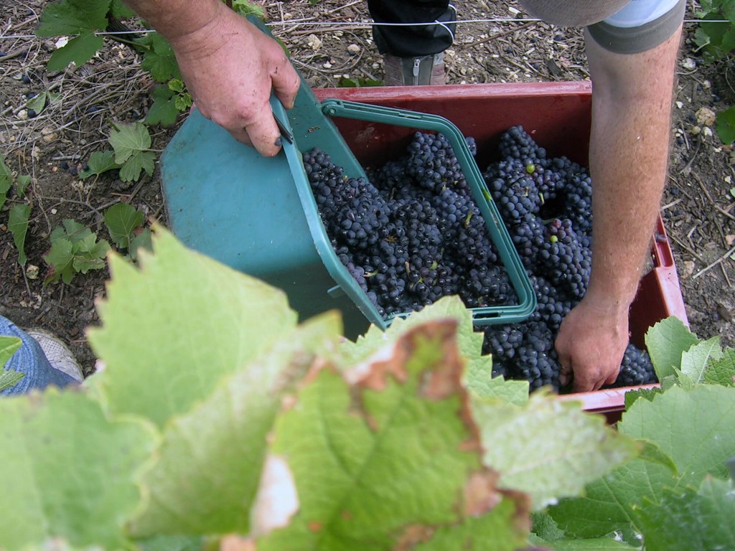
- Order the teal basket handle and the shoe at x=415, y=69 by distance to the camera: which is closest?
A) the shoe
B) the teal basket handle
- B
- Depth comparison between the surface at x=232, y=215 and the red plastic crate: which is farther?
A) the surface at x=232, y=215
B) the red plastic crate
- B
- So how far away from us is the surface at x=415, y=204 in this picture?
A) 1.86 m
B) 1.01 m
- B
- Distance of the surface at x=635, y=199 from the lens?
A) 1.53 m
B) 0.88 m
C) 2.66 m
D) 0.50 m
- B
